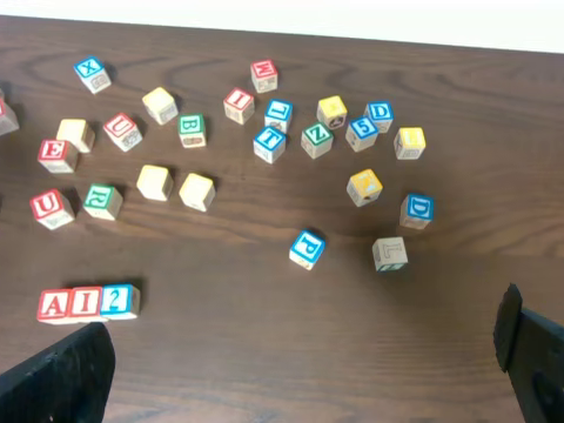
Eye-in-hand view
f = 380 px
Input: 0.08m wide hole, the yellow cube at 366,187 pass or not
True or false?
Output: true
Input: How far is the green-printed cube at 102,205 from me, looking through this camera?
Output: 43.2cm
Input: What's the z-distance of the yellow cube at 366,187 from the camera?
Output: 46.1cm
